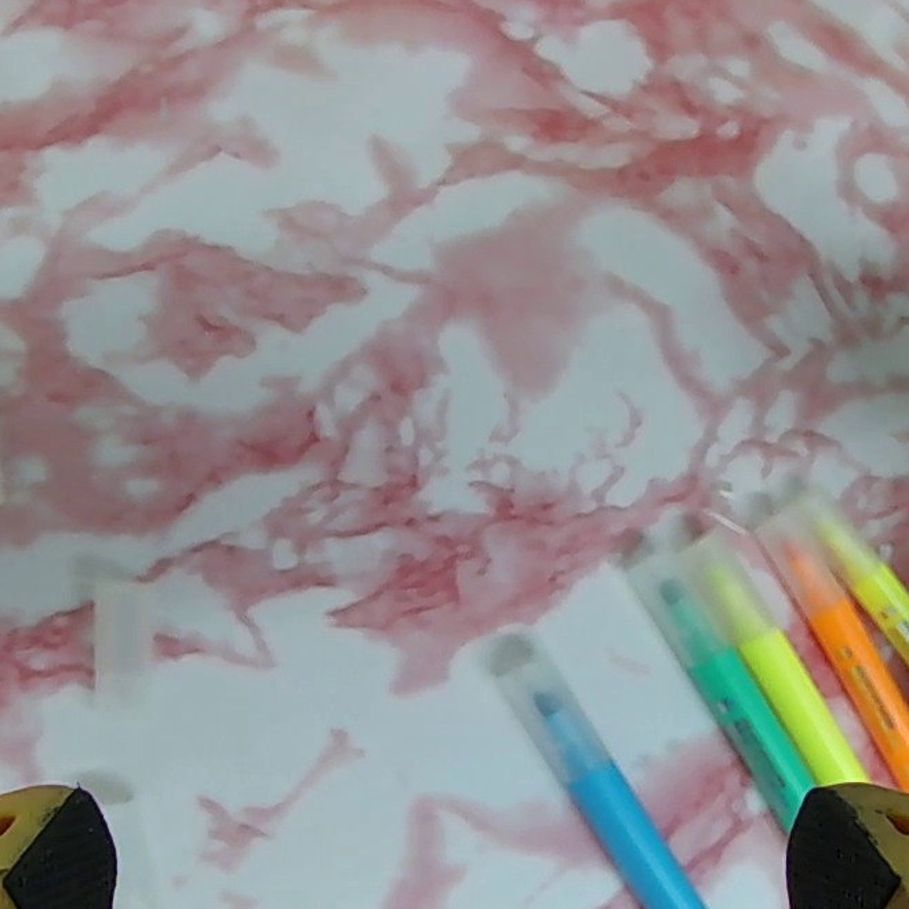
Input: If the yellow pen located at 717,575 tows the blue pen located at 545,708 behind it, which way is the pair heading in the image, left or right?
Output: Right
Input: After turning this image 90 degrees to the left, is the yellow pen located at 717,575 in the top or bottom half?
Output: Top
